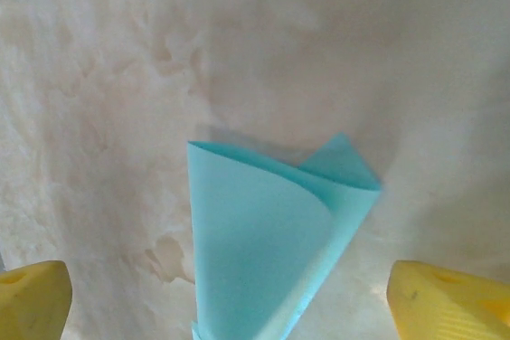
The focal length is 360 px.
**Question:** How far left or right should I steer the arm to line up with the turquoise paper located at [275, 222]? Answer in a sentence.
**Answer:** The left/right gap between the gripper fingers and the turquoise paper located at [275, 222] measures 1.6 centimetres to the right.

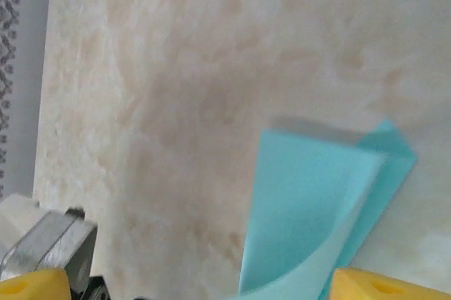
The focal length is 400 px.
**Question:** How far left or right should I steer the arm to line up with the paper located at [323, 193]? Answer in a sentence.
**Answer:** The left/right gap between the gripper fingers and the paper located at [323, 193] measures 5.6 centimetres to the right.

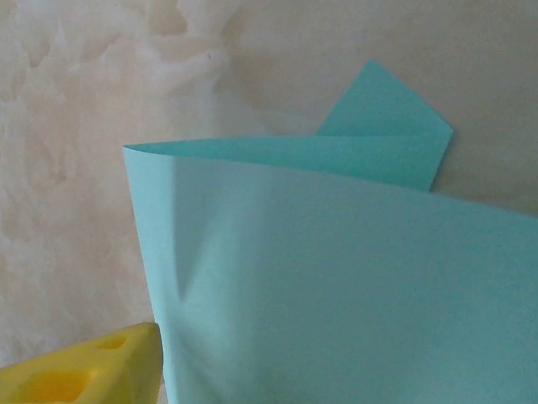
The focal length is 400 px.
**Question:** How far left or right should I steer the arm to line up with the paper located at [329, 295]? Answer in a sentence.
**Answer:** The left/right gap between the gripper fingers and the paper located at [329, 295] measures 1.5 centimetres to the right.

